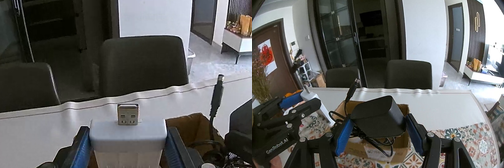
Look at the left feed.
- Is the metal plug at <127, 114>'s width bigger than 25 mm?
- No
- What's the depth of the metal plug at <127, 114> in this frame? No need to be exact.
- About 11 cm
